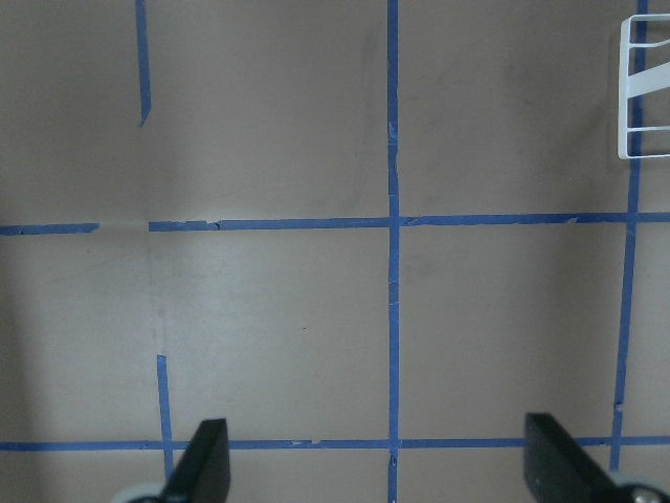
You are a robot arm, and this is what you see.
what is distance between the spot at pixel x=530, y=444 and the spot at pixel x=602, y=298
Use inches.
~16.5 inches
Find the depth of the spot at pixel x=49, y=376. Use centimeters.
The spot at pixel x=49, y=376 sits about 52.4 centimeters away.
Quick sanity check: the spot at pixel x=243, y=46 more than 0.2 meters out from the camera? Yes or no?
yes
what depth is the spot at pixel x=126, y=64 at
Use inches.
It's 18.8 inches away.
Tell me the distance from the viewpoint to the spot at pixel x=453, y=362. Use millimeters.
Maybe 511 millimeters.
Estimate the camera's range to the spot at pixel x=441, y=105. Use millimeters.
The depth is 476 millimeters.
